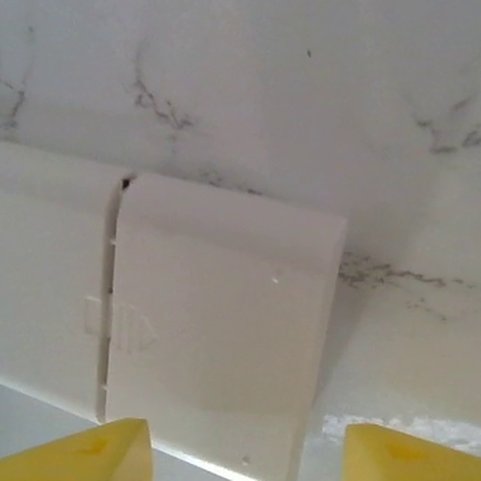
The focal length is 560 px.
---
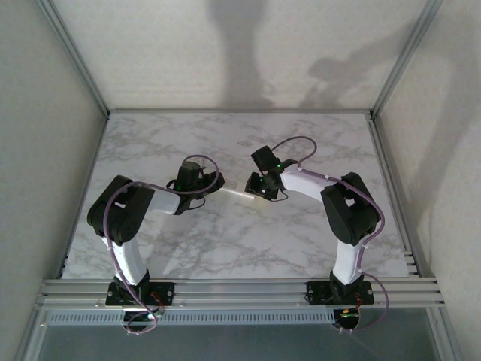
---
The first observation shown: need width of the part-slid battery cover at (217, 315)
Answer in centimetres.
4.0
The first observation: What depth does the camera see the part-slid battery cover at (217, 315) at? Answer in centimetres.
9.6
